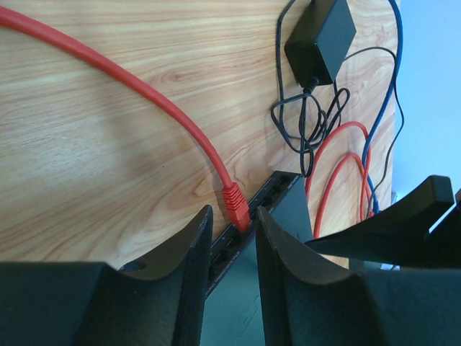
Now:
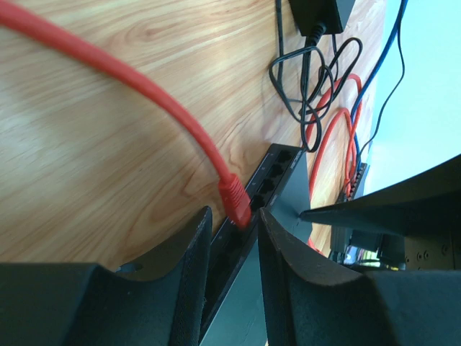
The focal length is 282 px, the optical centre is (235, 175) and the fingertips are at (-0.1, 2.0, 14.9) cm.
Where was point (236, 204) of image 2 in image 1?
[235, 207]
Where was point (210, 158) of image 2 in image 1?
[214, 165]
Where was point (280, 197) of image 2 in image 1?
[277, 209]
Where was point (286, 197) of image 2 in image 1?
[284, 213]
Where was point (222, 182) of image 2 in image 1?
[225, 187]
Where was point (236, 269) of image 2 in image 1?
[233, 260]
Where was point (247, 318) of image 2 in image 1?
[244, 316]
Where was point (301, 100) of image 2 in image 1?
[300, 136]
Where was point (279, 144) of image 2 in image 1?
[280, 171]
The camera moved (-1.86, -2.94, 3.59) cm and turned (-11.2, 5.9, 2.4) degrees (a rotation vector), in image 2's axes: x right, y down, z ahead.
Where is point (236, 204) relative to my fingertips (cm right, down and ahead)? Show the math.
Match in image 1: (235, 207)
Lens distortion: small
Corrected for the turn = (235, 207) rotated by (11.2, -5.9, -2.4) degrees = (206, 152)
Disparity in y = 152 - 204 = -52 px
Pixels from centre = 152 - 175 = -23 px
Depth = (focal length * move down - pixels from centre * move ahead) / disparity = (282 * (-2.94) - (-23) * 3.59) / (-52) = (-829.08 - (-82.57)) / (-52) = -746.51 / (-52) = 14.4 cm
Right of the camera = (x - centre x) * depth / focal length = (236 - 235) * 14.4 / 282 = 0.1 cm
Down from the camera = (y - centre y) * depth / focal length = (204 - 175) * 14.4 / 282 = 1.5 cm
From the fingertips = (right, down, depth) - fingertips = (0.1, 1.5, 14.4) - (-0.1, 2.0, 14.9) = (0.2, -0.5, -0.5) cm
Between the fingers? yes
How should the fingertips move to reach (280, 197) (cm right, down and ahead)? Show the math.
Match in image 1: (277, 209)
Lens distortion: small
Corrected for the turn = (277, 209) rotated by (11.2, -5.9, -2.4) degrees = (248, 152)
Disparity in y = 152 - 197 = -45 px
Pixels from centre = 152 - 175 = -23 px
Depth = (focal length * move down - pixels from centre * move ahead) / disparity = (282 * (-2.94) - (-23) * 3.59) / (-45) = (-829.08 - (-82.57)) / (-45) = -746.51 / (-45) = 16.6 cm
Right of the camera = (x - centre x) * depth / focal length = (280 - 235) * 16.6 / 282 = 2.6 cm
Down from the camera = (y - centre y) * depth / focal length = (197 - 175) * 16.6 / 282 = 1.3 cm
From the fingertips = (right, down, depth) - fingertips = (2.6, 1.3, 16.6) - (-0.1, 2.0, 14.9) = (2.7, -0.7, 1.7) cm
Between the fingers? no
